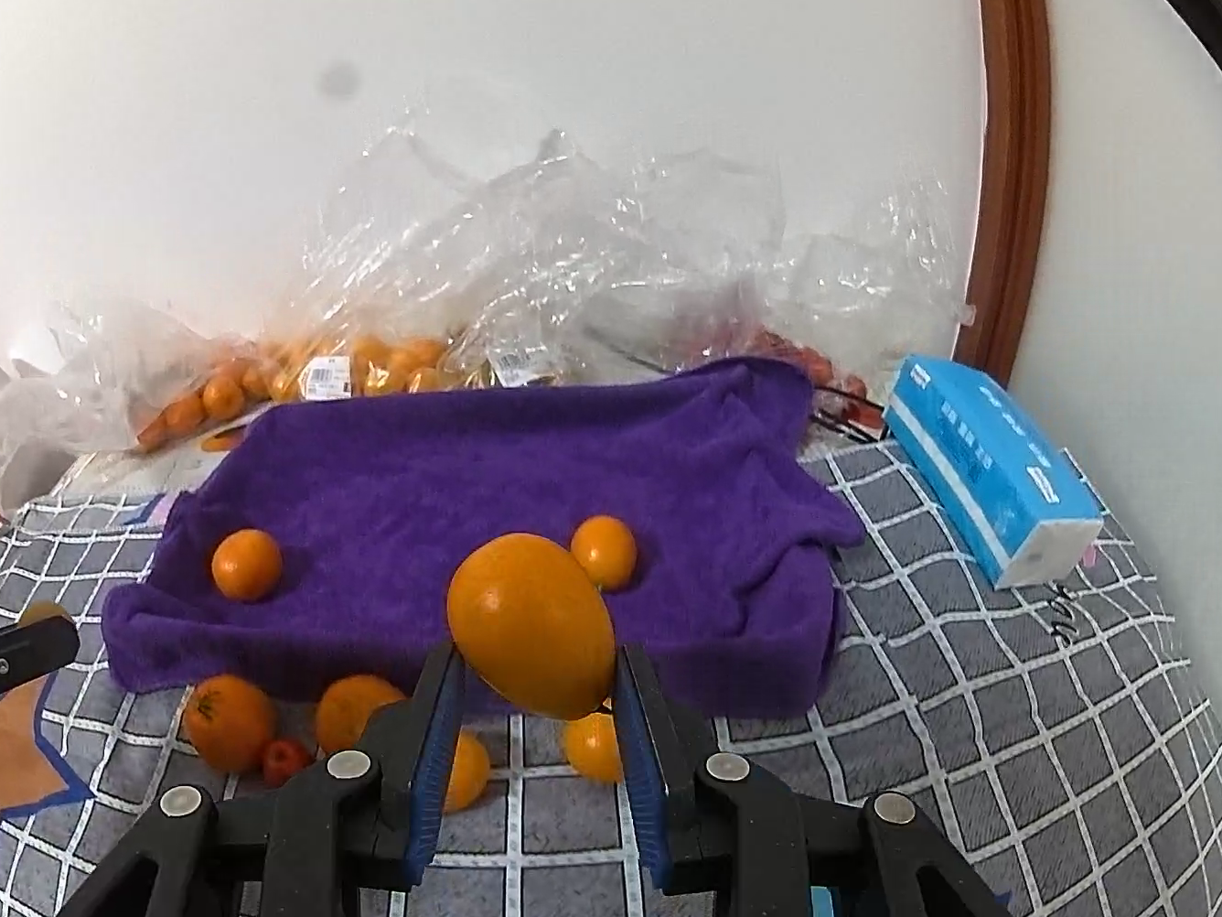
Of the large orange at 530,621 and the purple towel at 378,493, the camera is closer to the large orange.
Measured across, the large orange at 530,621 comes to 0.029 metres.
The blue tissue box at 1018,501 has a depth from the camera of 0.213 metres.
